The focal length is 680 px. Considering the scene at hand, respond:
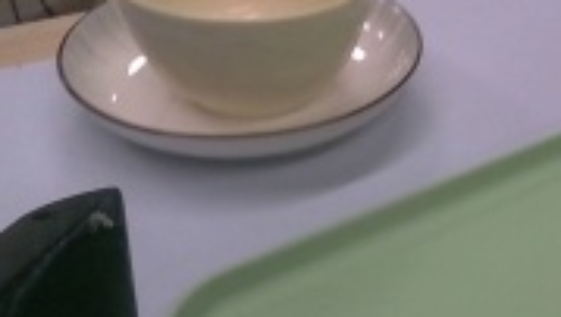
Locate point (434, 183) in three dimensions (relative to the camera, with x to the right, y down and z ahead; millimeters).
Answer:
(65, 11, 281)

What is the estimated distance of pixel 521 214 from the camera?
10.98 inches

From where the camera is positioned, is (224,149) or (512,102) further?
(512,102)

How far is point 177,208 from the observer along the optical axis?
30.0 cm

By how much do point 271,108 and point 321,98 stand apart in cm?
3.8

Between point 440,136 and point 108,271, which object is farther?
point 440,136

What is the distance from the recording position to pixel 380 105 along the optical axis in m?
0.306

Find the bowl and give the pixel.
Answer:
[242, 7]

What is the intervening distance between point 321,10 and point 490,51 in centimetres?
16.1

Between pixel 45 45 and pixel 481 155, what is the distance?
298 millimetres

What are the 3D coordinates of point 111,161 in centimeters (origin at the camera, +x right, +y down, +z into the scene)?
(-7.6, 0.2, 32.8)

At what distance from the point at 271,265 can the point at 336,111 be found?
11.2cm

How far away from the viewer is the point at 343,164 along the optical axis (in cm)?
32.0

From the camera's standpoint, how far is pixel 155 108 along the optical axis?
0.350 meters

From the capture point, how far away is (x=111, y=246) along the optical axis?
0.289 feet

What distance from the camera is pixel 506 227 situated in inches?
10.73

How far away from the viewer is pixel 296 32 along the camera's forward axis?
0.939 feet

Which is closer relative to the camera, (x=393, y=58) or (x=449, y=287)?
(x=449, y=287)
